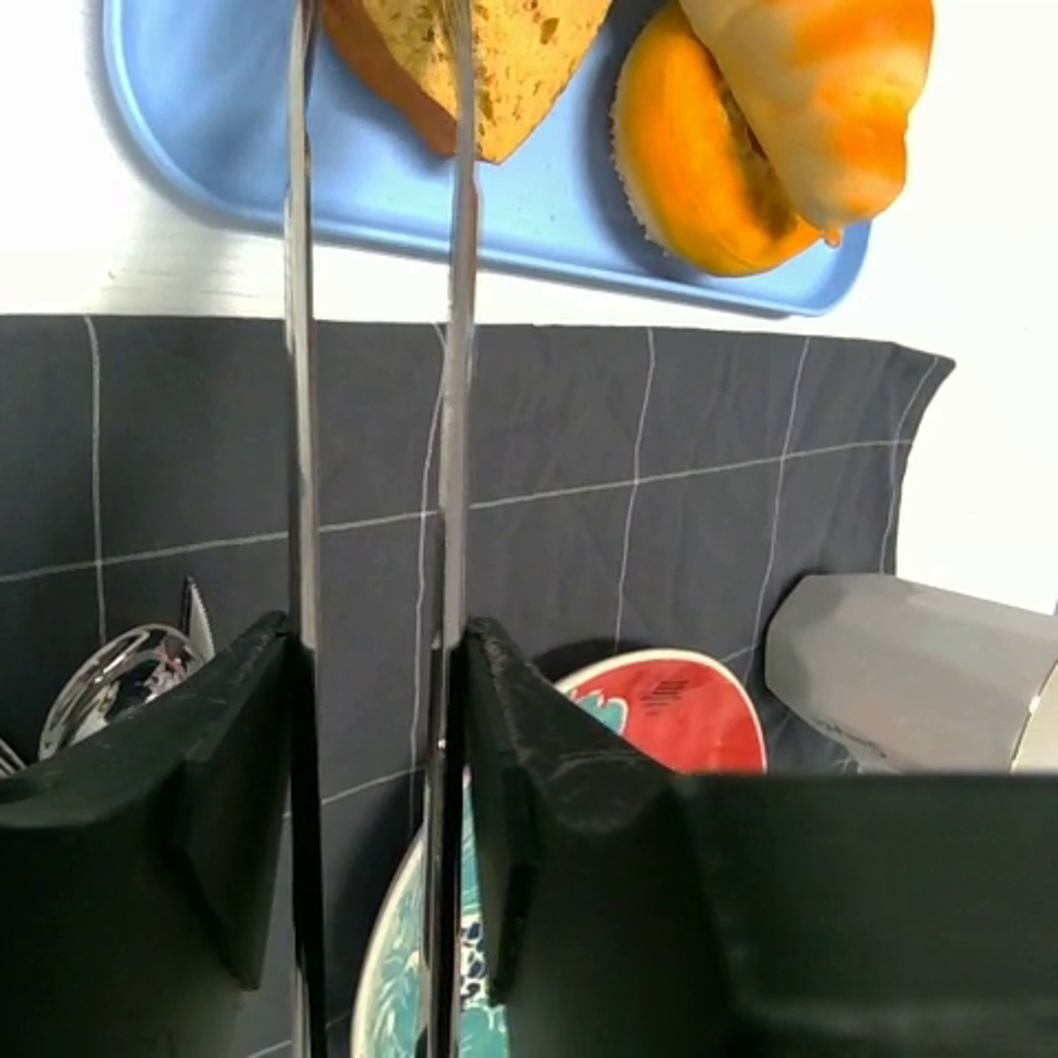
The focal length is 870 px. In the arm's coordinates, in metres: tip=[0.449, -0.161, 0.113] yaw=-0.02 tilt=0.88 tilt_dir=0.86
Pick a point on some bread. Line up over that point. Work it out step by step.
Bread: at (532, 42)
Going straight down, the gripper lands at: (174, 534)
Offset right in the picture: about 0.086 m
Offset up in the picture: about 0.120 m
Picture right, in the arm's axes = (cos(yaw), sin(yaw)) = (cos(-0.02), sin(-0.02)) = (1.000, -0.020)
Picture up, in the arm's axes = (-sin(yaw), cos(yaw)) = (0.020, 1.000)
Move = offset right * picture right + offset up * picture up = 0.086 * (1.000, -0.020) + 0.120 * (0.020, 1.000) = (0.088, 0.118) m
New position = tip + move = (0.449, -0.161) + (0.088, 0.118) = (0.537, -0.043) m
Distance to move = sqrt(0.088^2 + 0.118^2) = 0.147 m
Lined up already (within 0.02 m)? 0.147 >= 0.02, so no
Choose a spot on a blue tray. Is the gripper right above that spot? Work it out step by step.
Blue tray: at (195, 65)
Going straight down, the gripper lands at: (174, 534)
Offset right in the picture: about 0.010 m
Offset up in the picture: about 0.109 m
Picture right, in the arm's axes = (cos(yaw), sin(yaw)) = (cos(-0.02), sin(-0.02)) = (1.000, -0.020)
Picture up, in the arm's axes = (-sin(yaw), cos(yaw)) = (0.020, 1.000)
Move = offset right * picture right + offset up * picture up = 0.010 * (1.000, -0.020) + 0.109 * (0.020, 1.000) = (0.012, 0.109) m
New position = tip + move = (0.449, -0.161) + (0.012, 0.109) = (0.461, -0.052) m
Distance to move = sqrt(0.012^2 + 0.109^2) = 0.110 m
Lined up (within 0.02 m)? 0.110 >= 0.02, so no
